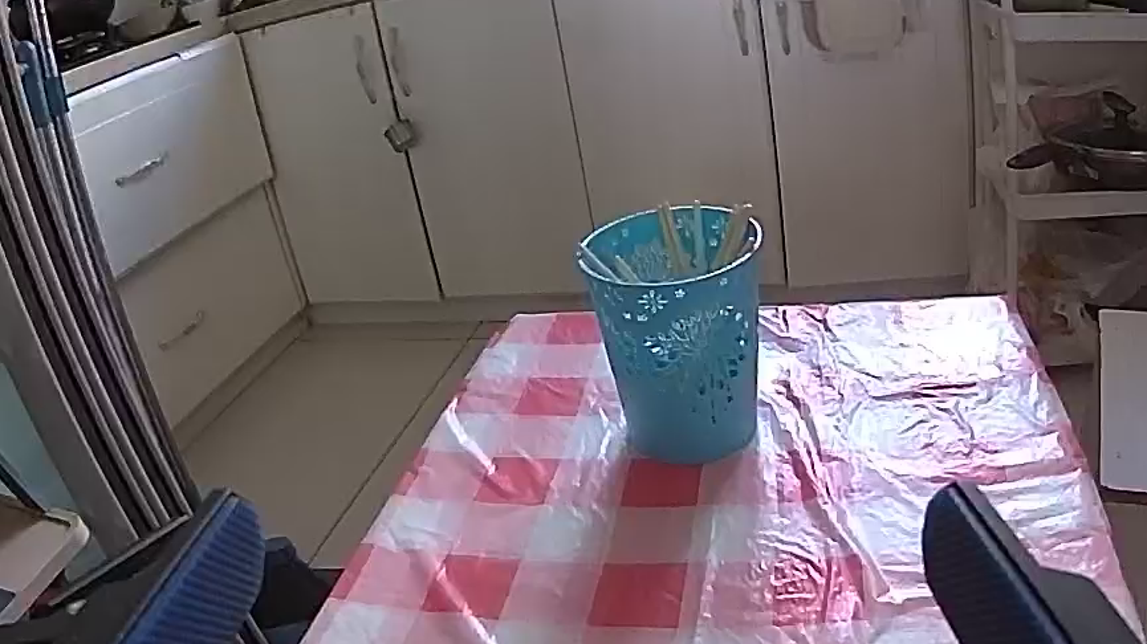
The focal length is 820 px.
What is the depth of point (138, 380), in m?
0.773
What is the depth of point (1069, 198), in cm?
110.4
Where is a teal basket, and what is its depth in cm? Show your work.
Position in the image: (678, 342)
Edge pixels: (602, 335), (758, 340)
Apparent size = sqrt((758 - 602)**2 + (340 - 335)**2) = 156 px
Actual size ~ 10.8 cm
Distance = focal length * actual size / apparent size = 820 * 10.8 / 156 = 56.8 cm
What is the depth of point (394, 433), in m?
1.469
